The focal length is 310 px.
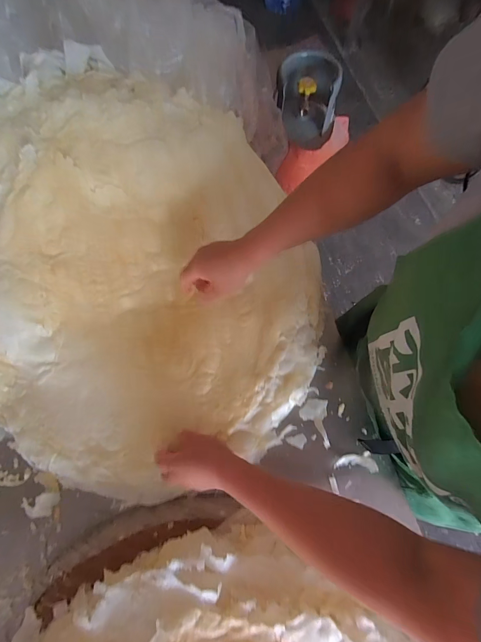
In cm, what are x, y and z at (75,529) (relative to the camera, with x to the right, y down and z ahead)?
(-26.7, 33.9, 47.6)

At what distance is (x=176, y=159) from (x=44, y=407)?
0.476 metres

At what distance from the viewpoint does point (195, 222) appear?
1.897ft

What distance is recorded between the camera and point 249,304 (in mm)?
579

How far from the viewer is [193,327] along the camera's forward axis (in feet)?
1.872

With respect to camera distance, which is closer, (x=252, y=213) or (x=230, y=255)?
(x=230, y=255)

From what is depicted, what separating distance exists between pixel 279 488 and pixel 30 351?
0.475 metres

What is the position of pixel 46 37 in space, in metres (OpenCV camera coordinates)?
(-0.313, -0.452, 0.532)

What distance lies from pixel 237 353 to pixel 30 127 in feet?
1.556

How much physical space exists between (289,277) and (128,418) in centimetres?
38.0

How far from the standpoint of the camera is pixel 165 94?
20.89 inches

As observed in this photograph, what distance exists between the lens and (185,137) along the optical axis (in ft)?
1.743

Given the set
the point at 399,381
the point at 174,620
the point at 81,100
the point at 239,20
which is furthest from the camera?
the point at 239,20

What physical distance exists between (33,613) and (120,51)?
87.6cm

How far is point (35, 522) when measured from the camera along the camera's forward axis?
482 millimetres

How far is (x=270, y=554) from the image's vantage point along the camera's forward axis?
0.404 metres

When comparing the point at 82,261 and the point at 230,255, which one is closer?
the point at 230,255

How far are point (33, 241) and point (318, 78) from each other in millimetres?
1035

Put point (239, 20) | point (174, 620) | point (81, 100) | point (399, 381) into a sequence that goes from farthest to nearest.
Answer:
1. point (239, 20)
2. point (81, 100)
3. point (174, 620)
4. point (399, 381)

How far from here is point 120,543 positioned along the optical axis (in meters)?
0.453

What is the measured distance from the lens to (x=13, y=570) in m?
0.458

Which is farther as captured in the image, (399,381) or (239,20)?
(239,20)

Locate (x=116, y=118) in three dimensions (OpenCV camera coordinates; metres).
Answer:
(-0.191, -0.307, 0.499)
